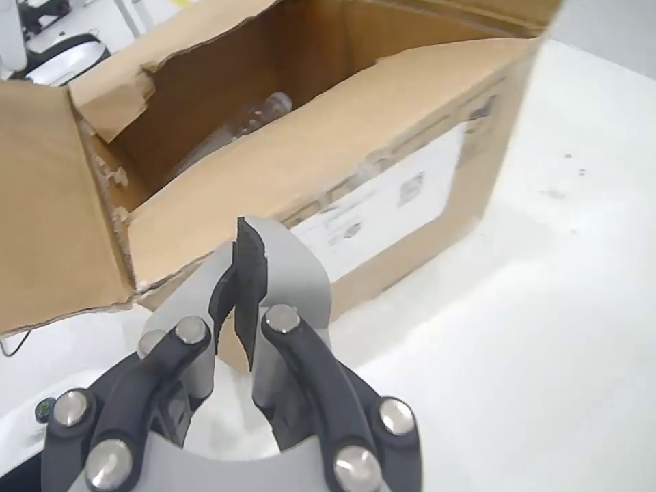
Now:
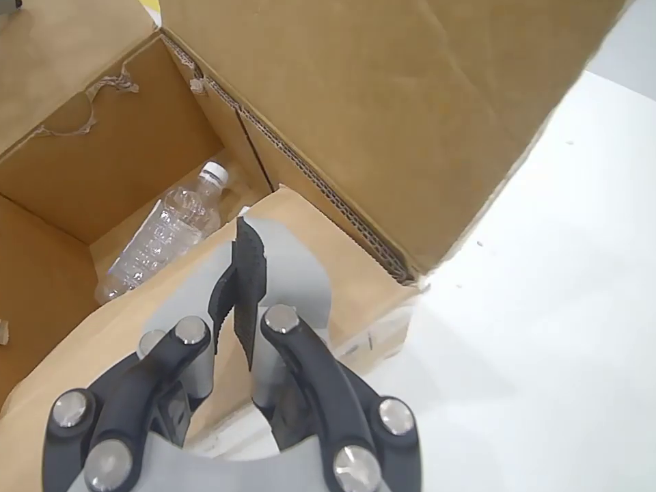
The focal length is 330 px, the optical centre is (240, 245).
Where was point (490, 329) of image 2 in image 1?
[584, 316]
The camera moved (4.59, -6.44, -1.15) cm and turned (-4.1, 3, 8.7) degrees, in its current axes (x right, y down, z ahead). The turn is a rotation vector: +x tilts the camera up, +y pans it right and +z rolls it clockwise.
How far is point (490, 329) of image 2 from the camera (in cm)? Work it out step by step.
Same point in image 1: (584, 316)
Lens distortion: too large to triangulate
Estimated depth ≈ 23.2 cm
